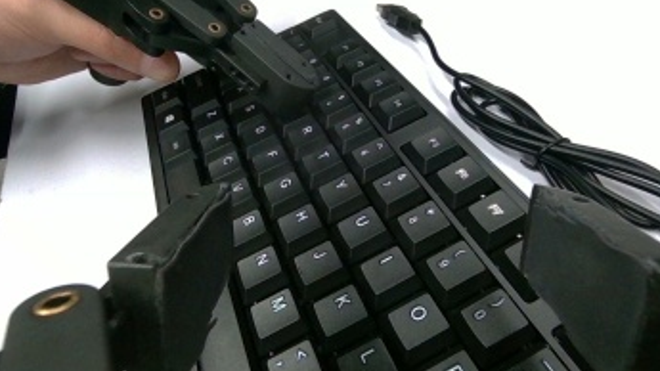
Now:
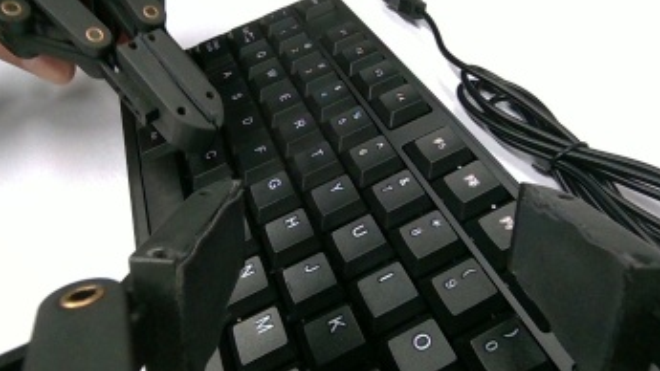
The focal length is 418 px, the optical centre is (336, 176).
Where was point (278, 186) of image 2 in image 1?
[288, 185]
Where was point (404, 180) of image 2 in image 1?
[402, 176]
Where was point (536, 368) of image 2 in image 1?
[519, 331]
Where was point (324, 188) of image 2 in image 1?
[330, 185]
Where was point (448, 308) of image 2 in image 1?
[442, 285]
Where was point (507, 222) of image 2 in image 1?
[494, 209]
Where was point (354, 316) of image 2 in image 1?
[358, 294]
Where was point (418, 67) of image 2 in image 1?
[414, 77]
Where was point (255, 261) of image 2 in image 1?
[269, 250]
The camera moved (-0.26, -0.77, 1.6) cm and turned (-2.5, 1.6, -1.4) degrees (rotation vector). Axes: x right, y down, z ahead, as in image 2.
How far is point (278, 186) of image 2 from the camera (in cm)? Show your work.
Match in image 1: (288, 185)
Lens distortion: small
Without the rotation = (288, 185) rotated by (2.5, -1.6, 1.4) degrees = (276, 165)
Shift in y = 165 - 186 = -21 px
Pixels from centre = 165 - 176 = -11 px
Depth = (focal length * move down - pixels from centre * move ahead) / shift = (418 * (-0.77) - (-11) * 1.6) / (-21) = (-321.86 - (-17.6)) / (-21) = -304.26 / (-21) = 14.5 cm
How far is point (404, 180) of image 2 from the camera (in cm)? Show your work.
Match in image 1: (402, 176)
Lens distortion: small
Without the rotation = (402, 176) rotated by (2.5, -1.6, 1.4) degrees = (390, 159)
Shift in y = 159 - 180 = -21 px
Pixels from centre = 159 - 176 = -17 px
Depth = (focal length * move down - pixels from centre * move ahead) / shift = (418 * (-0.77) - (-17) * 1.6) / (-21) = (-321.86 - (-27.2)) / (-21) = -294.66 / (-21) = 14.0 cm
